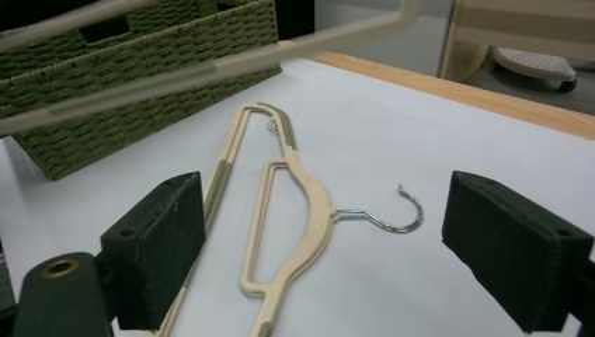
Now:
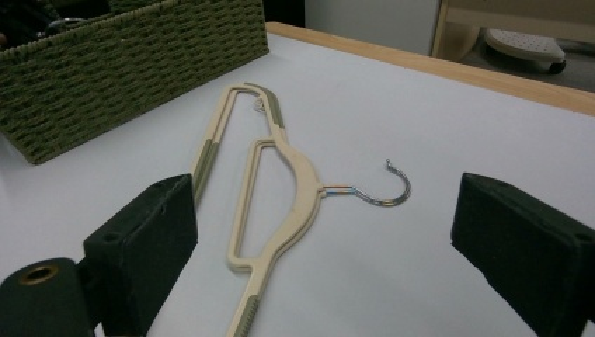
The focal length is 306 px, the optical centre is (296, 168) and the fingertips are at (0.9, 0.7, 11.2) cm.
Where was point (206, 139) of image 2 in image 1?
[220, 159]
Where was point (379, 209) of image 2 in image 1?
[392, 236]
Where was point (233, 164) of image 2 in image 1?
[246, 186]
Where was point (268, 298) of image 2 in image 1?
[282, 324]
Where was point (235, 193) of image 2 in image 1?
[248, 215]
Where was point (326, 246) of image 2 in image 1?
[339, 272]
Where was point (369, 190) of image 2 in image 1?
[382, 215]
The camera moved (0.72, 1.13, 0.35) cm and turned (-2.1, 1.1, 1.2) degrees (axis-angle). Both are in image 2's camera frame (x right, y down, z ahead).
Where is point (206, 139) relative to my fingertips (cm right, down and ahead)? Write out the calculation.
In image 1: (220, 159)
Lens distortion: small
Without the rotation = (220, 159) rotated by (2.1, -1.1, -1.2) degrees = (213, 149)
Parallax in y = 149 − 139 = 10 px
Pixels from centre = 149 − 168 = -19 px
Depth = (focal length × move down − pixels from centre × move ahead) ÷ parallax = (306 × 1.13 − (-19) × 0.35) ÷ 10 = (345.78 − (-6.65)) ÷ 10 = 352.43 ÷ 10 = 35.2 cm
Right of the camera = (x − centre x) × depth ÷ focal length = (206 − 296) × 35.2 ÷ 306 = -10.4 cm
Down from the camera = (y − centre y) × depth ÷ focal length = (139 − 168) × 35.2 ÷ 306 = -3.3 cm
Offset = (right, down, depth) − fingertips = (-10.4, -3.3, 35.2) − (0.9, 0.7, 11.2) = (-11.3, -4.0, 24.0) cm
Between the fingers? no
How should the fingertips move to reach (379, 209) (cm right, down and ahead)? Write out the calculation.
In image 1: (392, 236)
Lens distortion: small
Without the rotation = (392, 236) rotated by (2.1, -1.1, -1.2) degrees = (386, 222)
Parallax in y = 222 − 209 = 13 px
Pixels from centre = 222 − 168 = 54 px
Depth = (focal length × move down − pixels from centre × move ahead) ÷ parallax = (306 × 1.13 − 54 × 0.35) ÷ 13 = (345.78 − 18.9) ÷ 13 = 326.88 ÷ 13 = 25.1 cm
Right of the camera = (x − centre x) × depth ÷ focal length = (379 − 296) × 25.1 ÷ 306 = 6.8 cm
Down from the camera = (y − centre y) × depth ÷ focal length = (209 − 168) × 25.1 ÷ 306 = 3.4 cm
Offset = (right, down, depth) − fingertips = (6.8, 3.4, 25.1) − (0.9, 0.7, 11.2) = (5.9, 2.7, 13.9) cm
Between the fingers? no
